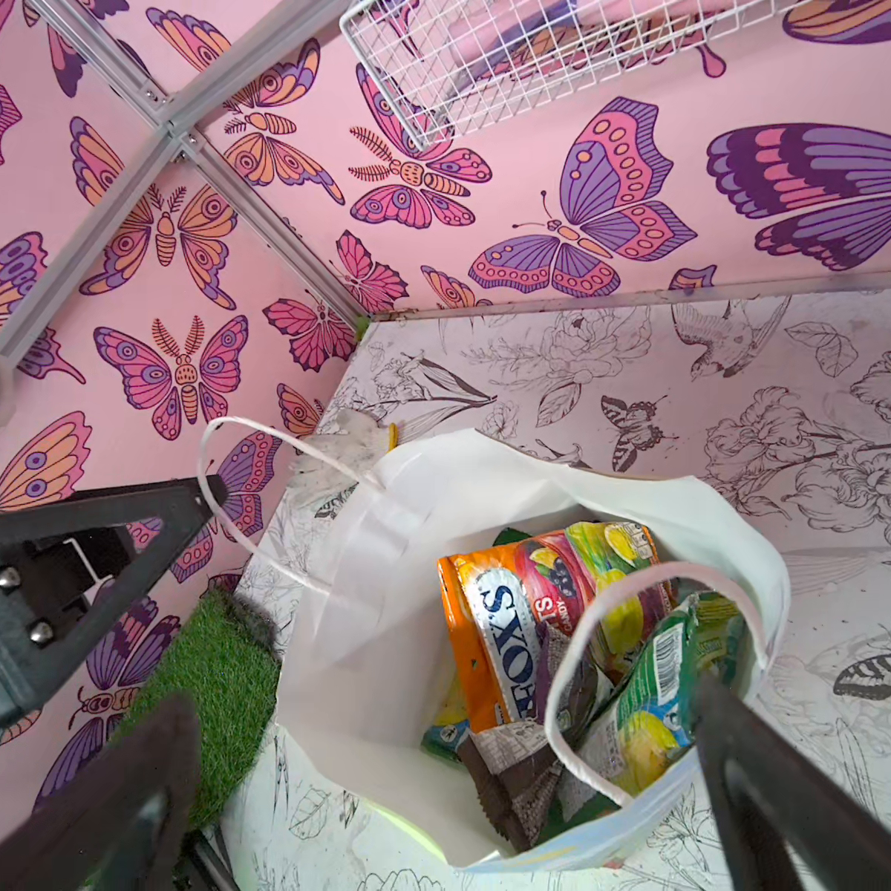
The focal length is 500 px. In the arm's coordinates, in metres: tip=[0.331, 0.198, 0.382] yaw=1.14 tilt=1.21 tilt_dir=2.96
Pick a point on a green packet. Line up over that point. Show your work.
Green packet: pixel (637, 740)
Spot straight below the gripper: (742, 818)
Offset right in the image ≈ -0.009 m
Offset up in the image ≈ 0.019 m
Image right, in the arm's axes = (cos(yaw), sin(yaw)) = (cos(1.14), sin(1.14)) = (0.418, 0.909)
Image up, in the arm's axes = (-sin(yaw), cos(yaw)) = (-0.909, 0.418)
Move = offset right × image right + offset up × image up = -0.009 × (0.418, 0.909) + 0.019 × (-0.909, 0.418) = (-0.021, 0.000) m
New position = tip + move = (0.331, 0.198) + (-0.021, 0.000) = (0.310, 0.198) m
Distance to move = √((-0.021)² + 0.000²) = 0.021 m
Lined up already (within 0.02 m)? 0.021 ≥ 0.02, so no
